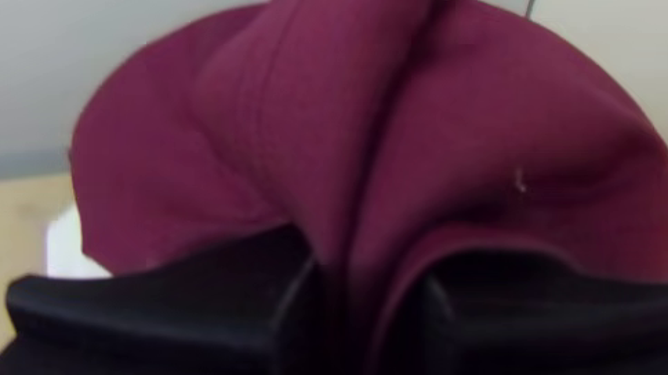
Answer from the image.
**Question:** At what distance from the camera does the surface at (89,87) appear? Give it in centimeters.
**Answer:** It's roughly 48.9 cm from the lens.

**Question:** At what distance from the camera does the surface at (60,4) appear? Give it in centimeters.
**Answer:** It's roughly 40.4 cm from the lens.

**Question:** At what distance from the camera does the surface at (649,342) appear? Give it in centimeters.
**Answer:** It's roughly 4.0 cm from the lens.

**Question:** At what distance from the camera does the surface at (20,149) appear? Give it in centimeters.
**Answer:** It's roughly 52.2 cm from the lens.

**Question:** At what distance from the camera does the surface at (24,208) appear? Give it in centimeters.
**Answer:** It's roughly 39.0 cm from the lens.

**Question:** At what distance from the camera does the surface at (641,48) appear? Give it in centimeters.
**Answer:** It's roughly 68.7 cm from the lens.

